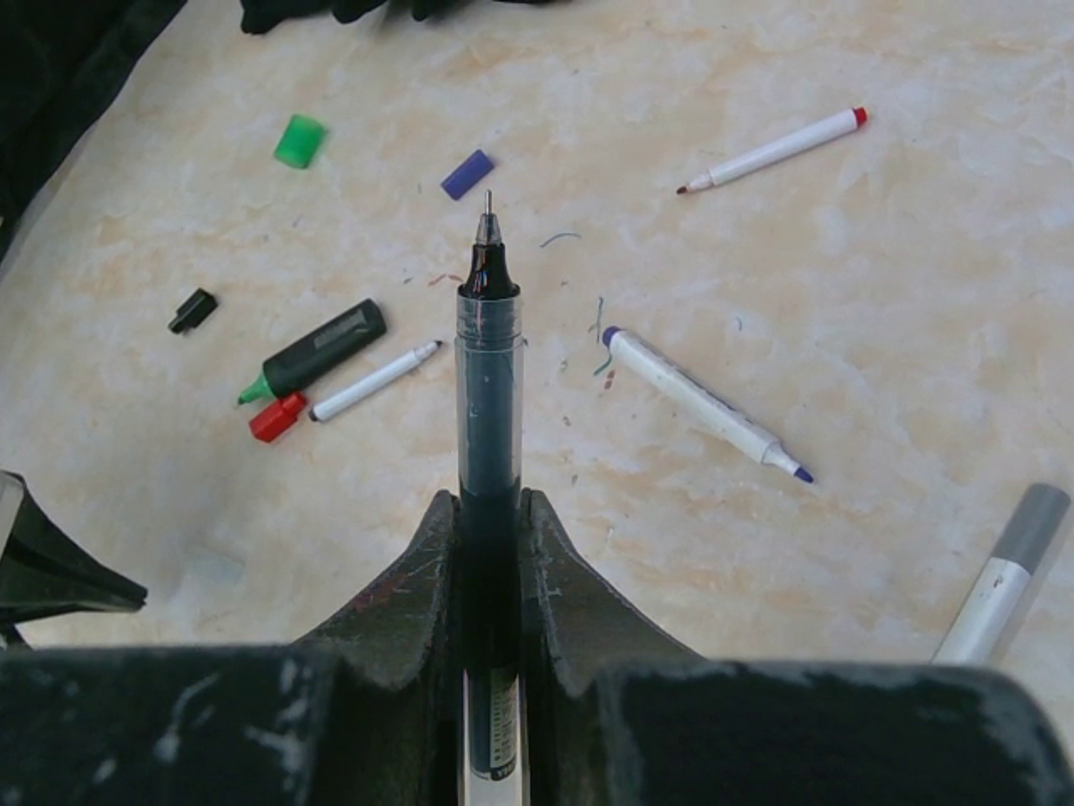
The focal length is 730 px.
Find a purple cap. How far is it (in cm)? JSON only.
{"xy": [475, 167], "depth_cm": 40.7}
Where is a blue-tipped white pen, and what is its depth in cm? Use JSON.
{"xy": [724, 418], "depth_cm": 30.3}
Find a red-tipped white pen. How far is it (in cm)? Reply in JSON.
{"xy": [846, 121], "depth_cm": 32.4}
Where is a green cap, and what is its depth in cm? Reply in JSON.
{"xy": [302, 135], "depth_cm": 47.3}
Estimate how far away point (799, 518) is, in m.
0.286
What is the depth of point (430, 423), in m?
0.372
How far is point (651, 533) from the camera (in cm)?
30.8
